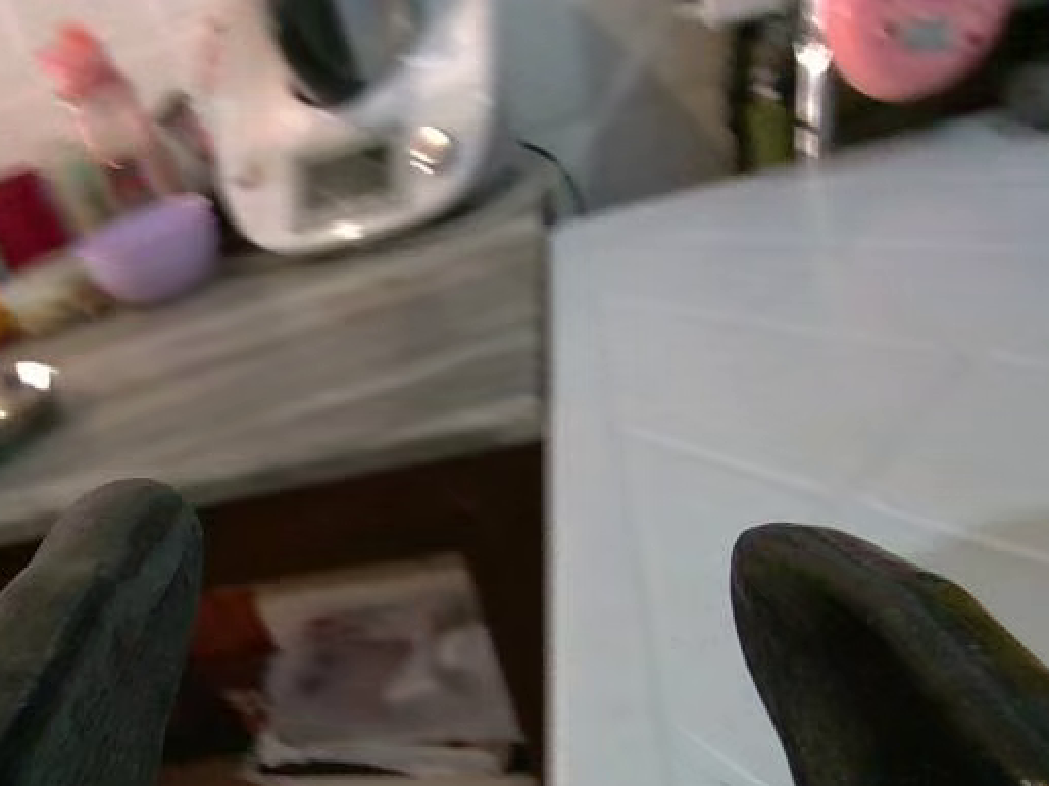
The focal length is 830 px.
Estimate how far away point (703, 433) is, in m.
0.34
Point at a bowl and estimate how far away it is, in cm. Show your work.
Pixel: (154, 252)
Endpoints: (92, 279), (217, 228)
Size in pixels = √((217 − 92)² + (279 − 228)²) = 135 px
True size ≈ 13.4 cm
Distance from the camera = focal length × true size / size in pixels = 830 × 13.4 / 135 = 82.4 cm
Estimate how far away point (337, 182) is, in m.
0.78
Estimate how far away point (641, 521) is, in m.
0.29
